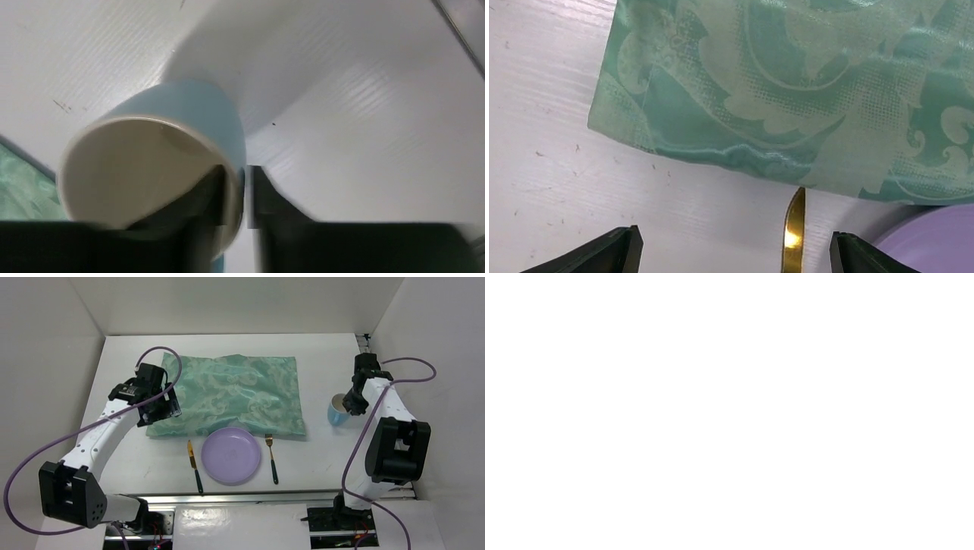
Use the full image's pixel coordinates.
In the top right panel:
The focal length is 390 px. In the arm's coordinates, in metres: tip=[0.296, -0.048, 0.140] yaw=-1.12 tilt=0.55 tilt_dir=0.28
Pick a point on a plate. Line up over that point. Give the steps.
Plate: at (971, 266)
Where the gripper would land: (723, 164)
Offset right in the picture ~ 0.203 m
Offset up in the picture ~ -0.095 m
Picture right, in the arm's axes = (cos(yaw), sin(yaw)) = (cos(-1.12), sin(-1.12)) = (0.436, -0.900)
Picture up, in the arm's axes = (-sin(yaw), cos(yaw)) = (0.900, 0.436)
Move = offset right * picture right + offset up * picture up = 0.203 * (0.436, -0.900) + (-0.095) * (0.900, 0.436) = (0.003, -0.224) m
Target = tip + move = (0.296, -0.048) + (0.003, -0.224) = (0.299, -0.272) m
Length of the move = sqrt(0.003**2 + (-0.224)**2) = 0.224 m
Already lined up (within 0.02 m)? 0.224 >= 0.02, so no
